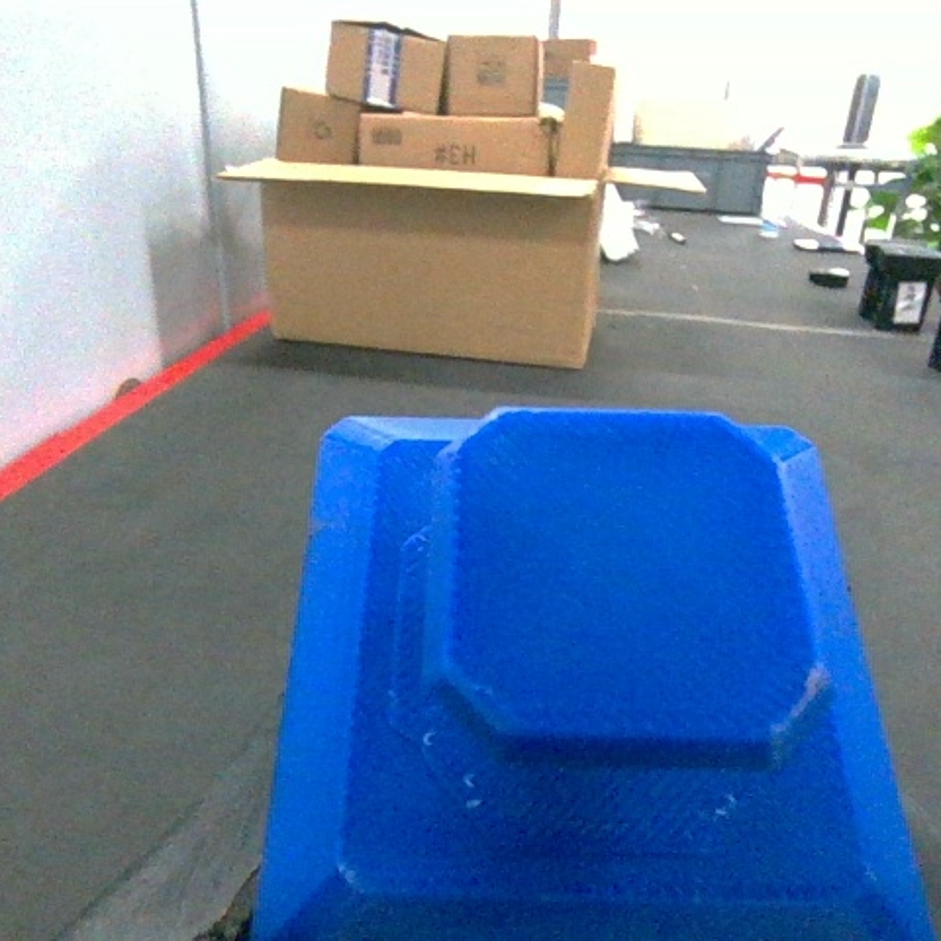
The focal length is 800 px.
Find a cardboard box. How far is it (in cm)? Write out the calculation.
Pixel: (381, 63)
Edge pixels: (327, 57), (442, 73)
Size in the image = √((442 − 327)² + (73 − 57)²) = 116 px
Actual size ≈ 14.8 cm
Distance = focal length × actual size / size in the image = 800 × 14.8 / 116 = 102.1 cm
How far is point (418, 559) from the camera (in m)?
0.067
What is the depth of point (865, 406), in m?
1.028
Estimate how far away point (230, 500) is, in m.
0.724
